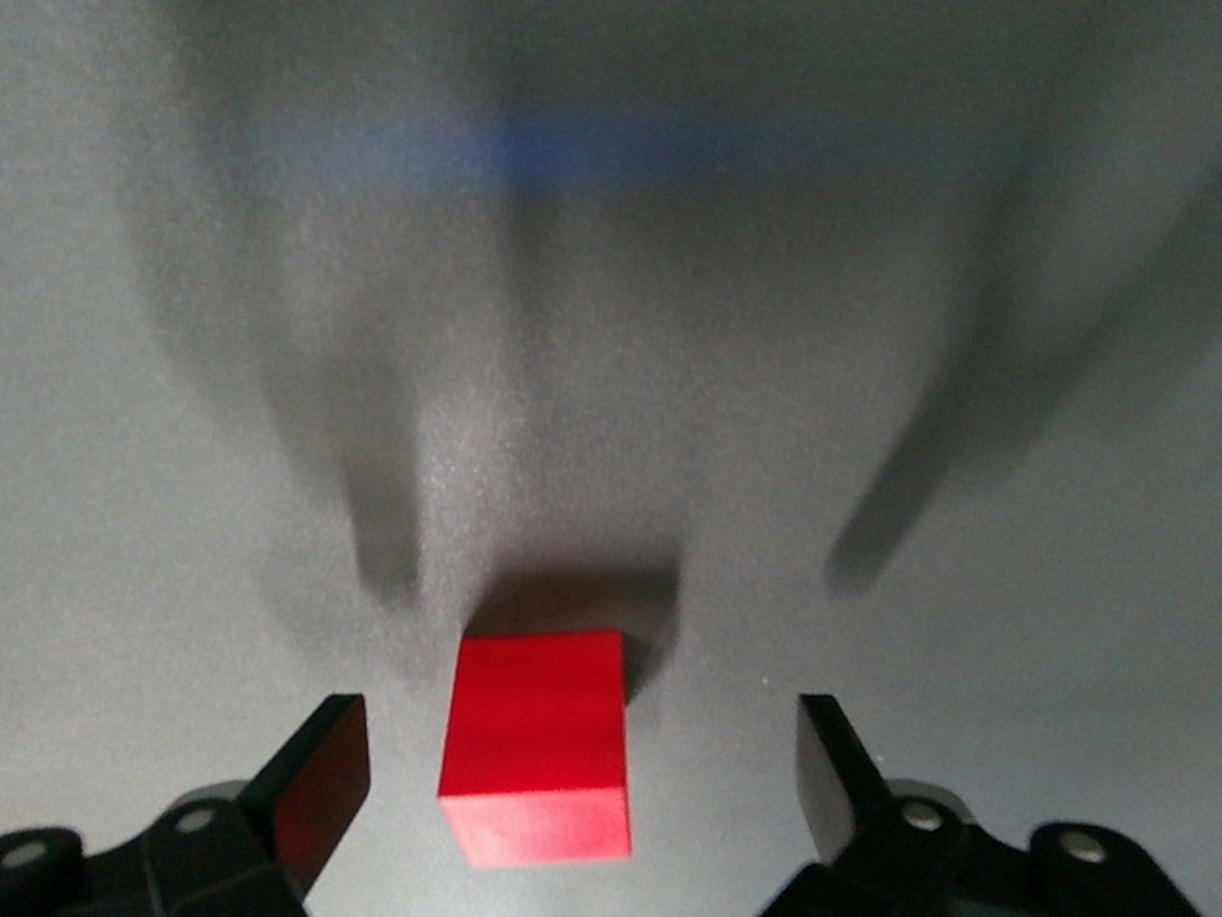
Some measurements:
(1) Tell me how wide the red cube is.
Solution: about 3.5 cm
